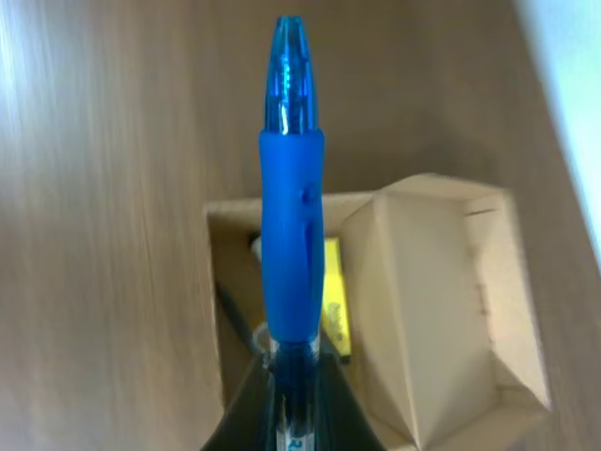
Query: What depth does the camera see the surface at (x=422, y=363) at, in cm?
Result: The depth is 30.7 centimeters.
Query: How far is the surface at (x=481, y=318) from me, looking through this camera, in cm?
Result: The camera is 37.2 centimeters from the surface at (x=481, y=318).
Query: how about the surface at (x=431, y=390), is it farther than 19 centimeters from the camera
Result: yes
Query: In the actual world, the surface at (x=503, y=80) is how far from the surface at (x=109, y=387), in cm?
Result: Just about 53.3 centimeters.
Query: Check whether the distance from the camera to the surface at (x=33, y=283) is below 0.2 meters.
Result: no
